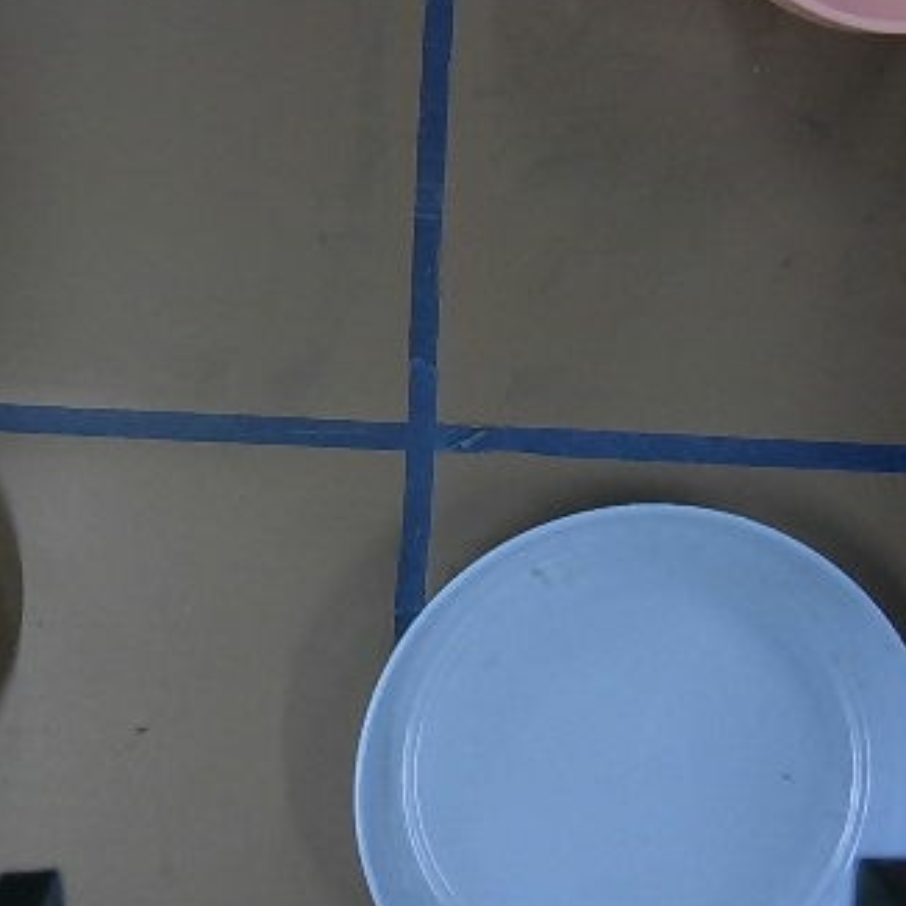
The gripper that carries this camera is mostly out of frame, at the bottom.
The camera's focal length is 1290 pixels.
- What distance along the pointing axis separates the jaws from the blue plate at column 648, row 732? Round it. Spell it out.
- twenty-nine centimetres
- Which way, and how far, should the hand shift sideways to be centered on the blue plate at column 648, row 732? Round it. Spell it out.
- nine centimetres to the right
